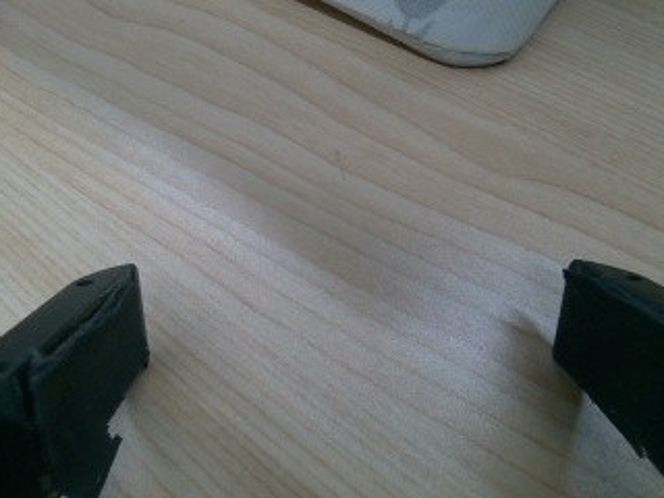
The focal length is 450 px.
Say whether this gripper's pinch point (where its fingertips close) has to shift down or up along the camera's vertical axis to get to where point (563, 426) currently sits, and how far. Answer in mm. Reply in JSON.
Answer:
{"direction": "down", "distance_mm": 30}

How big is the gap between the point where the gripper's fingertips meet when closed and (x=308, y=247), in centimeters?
1.2

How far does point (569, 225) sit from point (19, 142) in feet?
0.491

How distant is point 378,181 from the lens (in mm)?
120

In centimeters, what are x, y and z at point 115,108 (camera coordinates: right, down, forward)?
(-6.3, -4.1, 12.9)

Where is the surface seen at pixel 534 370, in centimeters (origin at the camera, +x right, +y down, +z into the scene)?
(4.4, 2.6, 9.9)

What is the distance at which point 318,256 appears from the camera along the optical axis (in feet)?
0.359

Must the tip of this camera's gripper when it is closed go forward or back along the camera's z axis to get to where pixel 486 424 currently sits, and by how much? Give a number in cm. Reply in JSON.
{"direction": "back", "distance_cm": 1.9}

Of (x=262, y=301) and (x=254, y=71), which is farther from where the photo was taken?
(x=254, y=71)

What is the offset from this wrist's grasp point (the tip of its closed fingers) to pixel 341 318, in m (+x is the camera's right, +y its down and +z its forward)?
(-0.002, 0.009, -0.010)

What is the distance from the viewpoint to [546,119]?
13.3 cm

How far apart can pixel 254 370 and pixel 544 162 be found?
0.309 ft

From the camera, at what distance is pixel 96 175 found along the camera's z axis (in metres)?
0.118

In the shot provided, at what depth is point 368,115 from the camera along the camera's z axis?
0.429 ft

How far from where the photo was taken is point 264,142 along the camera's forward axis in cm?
12.5

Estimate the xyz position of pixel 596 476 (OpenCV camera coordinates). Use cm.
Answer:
(5.2, 4.5, 9.0)

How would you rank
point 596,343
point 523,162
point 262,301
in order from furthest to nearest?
point 523,162
point 262,301
point 596,343

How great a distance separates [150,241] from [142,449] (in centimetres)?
4.7

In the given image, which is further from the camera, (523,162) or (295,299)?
(523,162)

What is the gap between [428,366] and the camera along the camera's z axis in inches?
3.88

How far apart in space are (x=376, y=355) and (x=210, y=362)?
3.6 centimetres

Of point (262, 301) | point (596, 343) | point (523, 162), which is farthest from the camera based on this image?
point (523, 162)

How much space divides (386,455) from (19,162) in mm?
119

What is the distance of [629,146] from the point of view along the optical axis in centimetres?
12.9

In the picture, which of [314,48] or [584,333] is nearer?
[584,333]

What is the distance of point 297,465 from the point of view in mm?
89

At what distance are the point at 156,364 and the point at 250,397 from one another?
22mm
